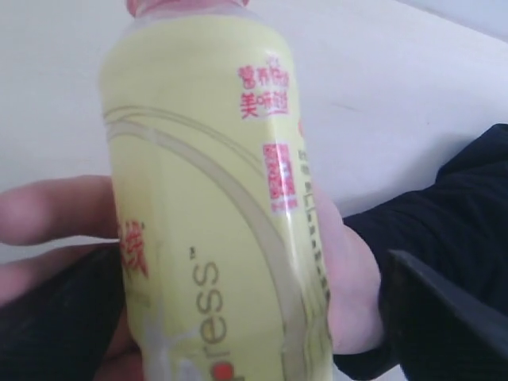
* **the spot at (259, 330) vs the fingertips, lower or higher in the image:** lower
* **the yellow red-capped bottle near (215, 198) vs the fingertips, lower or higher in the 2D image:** higher
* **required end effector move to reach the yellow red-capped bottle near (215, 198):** left by 10 mm; up by 36 mm; back by 21 mm
